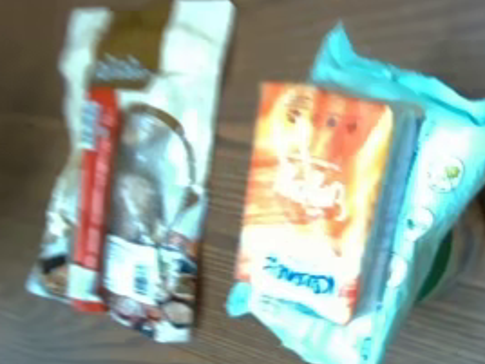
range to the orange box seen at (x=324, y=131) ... 19.2 cm
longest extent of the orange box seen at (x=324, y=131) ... 7.2 cm
